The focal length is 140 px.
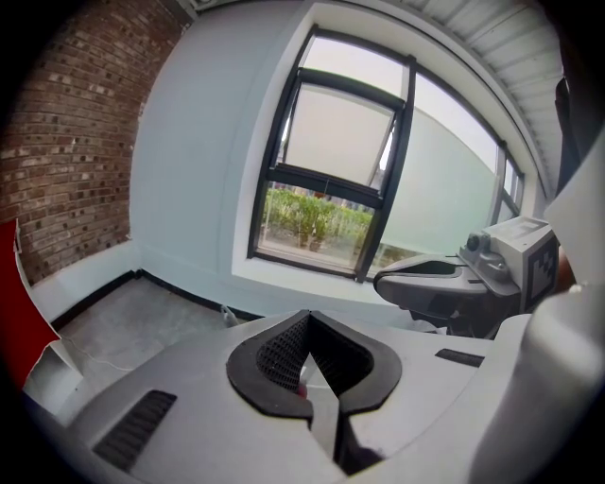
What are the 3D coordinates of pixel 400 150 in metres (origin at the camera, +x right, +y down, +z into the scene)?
(0.658, -0.643, 0.812)

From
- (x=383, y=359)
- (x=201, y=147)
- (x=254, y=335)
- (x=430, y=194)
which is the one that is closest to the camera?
(x=383, y=359)

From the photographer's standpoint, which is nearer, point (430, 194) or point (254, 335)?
point (254, 335)

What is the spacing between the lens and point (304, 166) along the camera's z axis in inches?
37.06

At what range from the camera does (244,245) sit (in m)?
0.94

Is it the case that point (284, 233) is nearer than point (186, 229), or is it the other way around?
point (186, 229)

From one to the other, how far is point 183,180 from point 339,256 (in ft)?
3.99

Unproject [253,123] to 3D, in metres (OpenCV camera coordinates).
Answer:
(-0.274, -0.605, 0.587)

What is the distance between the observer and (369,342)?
62mm

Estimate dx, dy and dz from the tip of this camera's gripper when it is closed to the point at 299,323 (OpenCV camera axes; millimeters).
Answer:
(-13, 3, -21)

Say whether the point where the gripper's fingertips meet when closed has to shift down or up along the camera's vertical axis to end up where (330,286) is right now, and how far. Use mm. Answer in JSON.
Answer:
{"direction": "down", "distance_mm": 261}

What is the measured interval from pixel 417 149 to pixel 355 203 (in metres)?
0.67

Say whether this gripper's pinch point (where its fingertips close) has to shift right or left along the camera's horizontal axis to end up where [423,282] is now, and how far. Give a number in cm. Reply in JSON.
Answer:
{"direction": "right", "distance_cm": 9.2}

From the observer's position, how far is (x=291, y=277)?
3.138 ft

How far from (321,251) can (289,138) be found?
2.902 ft

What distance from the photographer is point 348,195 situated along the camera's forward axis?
94.7 centimetres

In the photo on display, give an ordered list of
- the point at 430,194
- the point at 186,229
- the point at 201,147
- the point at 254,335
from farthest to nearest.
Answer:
1. the point at 430,194
2. the point at 186,229
3. the point at 201,147
4. the point at 254,335

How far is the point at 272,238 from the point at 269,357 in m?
1.08

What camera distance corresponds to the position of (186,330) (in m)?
0.66

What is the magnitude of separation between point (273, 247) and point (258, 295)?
16.07 inches

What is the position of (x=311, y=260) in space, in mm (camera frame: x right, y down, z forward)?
(33, 154, 1139)

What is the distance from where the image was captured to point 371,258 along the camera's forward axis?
1.04 meters

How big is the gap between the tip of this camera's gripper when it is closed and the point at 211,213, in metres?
0.84

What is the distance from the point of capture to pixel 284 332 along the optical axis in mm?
75

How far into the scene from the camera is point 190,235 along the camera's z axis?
753 millimetres

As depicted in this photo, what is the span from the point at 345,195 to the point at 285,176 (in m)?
0.43

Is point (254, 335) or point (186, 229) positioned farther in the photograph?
point (186, 229)
